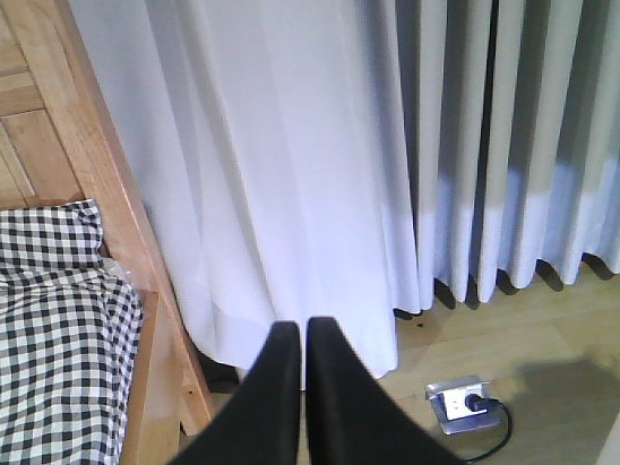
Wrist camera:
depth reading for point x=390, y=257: 126.2 cm
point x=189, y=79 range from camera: 88.4 cm
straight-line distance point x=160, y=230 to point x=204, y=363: 37.6 cm
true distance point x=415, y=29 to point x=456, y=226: 46.3 cm
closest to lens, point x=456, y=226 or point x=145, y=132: point x=145, y=132
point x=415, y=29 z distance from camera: 99.3 cm
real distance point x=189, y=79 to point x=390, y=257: 61.0 cm
